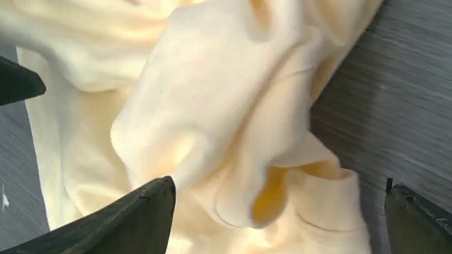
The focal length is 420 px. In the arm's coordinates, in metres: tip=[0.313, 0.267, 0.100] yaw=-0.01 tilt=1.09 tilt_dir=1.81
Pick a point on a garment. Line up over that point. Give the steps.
Garment: pixel (184, 17)
Going straight down, the gripper lands at: (328, 196)
Error right in the picture ≈ -0.041 m
Error up in the picture ≈ 0.074 m
Picture right, in the arm's axes = (cos(yaw), sin(yaw)) = (cos(-0.01), sin(-0.01)) = (1.000, -0.010)
Picture up, in the arm's axes = (-sin(yaw), cos(yaw)) = (0.010, 1.000)
Move = error right · picture right + error up · picture up = -0.041 · (1.000, -0.010) + 0.074 · (0.010, 1.000) = (-0.040, 0.074) m
Goal = tip + move = (0.313, 0.267) + (-0.040, 0.074) = (0.273, 0.341) m
Distance to move = √((-0.040)² + 0.074²) = 0.084 m
Lined up before the move (within 0.02 m)? 0.084 ≥ 0.02, so no
